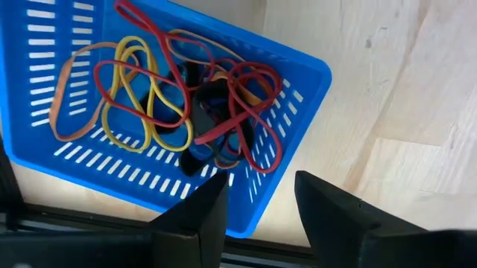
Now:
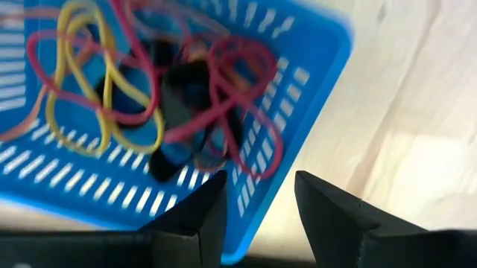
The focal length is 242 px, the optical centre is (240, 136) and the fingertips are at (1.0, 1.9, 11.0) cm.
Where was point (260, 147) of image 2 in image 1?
[266, 150]
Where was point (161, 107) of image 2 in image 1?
[190, 117]
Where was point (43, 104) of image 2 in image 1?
[100, 112]
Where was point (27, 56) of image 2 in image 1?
[93, 77]
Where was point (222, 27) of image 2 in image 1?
[238, 56]
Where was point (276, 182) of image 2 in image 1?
[276, 176]
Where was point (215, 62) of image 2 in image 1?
[233, 81]
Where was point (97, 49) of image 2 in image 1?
[144, 71]
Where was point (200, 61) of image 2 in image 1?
[222, 80]
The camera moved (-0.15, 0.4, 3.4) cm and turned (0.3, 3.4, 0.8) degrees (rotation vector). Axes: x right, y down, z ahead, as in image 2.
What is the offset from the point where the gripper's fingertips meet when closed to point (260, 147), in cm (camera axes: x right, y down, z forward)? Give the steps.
Same point in image 1: (266, 150)
Lens distortion: small
Without the rotation = (266, 150) rotated by (-0.3, -3.4, -0.8) degrees = (252, 151)
Shift in x = 252 - 260 = -8 px, too small to triangulate
Estimated depth ≈ 11.1 cm
Right of the camera = (x - centre x) × depth / focal length = (260 - 240) × 11.1 / 242 = 0.9 cm
Down from the camera = (y - centre y) × depth / focal length = (147 - 136) × 11.1 / 242 = 0.5 cm
From the fingertips = (right, down, depth) - fingertips = (0.9, 0.5, 11.1) - (1.0, 1.9, 11.0) = (-0.1, -1.4, 0.1) cm
Is that point where the fingertips would close? maybe
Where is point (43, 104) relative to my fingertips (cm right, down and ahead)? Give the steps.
Same point in image 1: (100, 112)
Lens distortion: small
Without the rotation = (100, 112) rotated by (-0.3, -3.4, -0.8) degrees = (80, 115)
Shift in x = 80 - 43 = 37 px
Pixels from centre = 80 - 240 = -160 px
Depth = (focal length × move right - pixels from centre × move ahead) / shift = (242 × (-0.15) - (-160) × 3.4) / 37 = (-36.3 - (-544)) / 37 = 507.7 / 37 = 13.7 cm
Right of the camera = (x - centre x) × depth / focal length = (43 - 240) × 13.7 / 242 = -11.2 cm
Down from the camera = (y - centre y) × depth / focal length = (104 - 136) × 13.7 / 242 = -1.8 cm
From the fingertips = (right, down, depth) - fingertips = (-11.2, -1.8, 13.7) - (1.0, 1.9, 11.0) = (-12.2, -3.7, 2.7) cm
Is that point where the fingertips would close? no
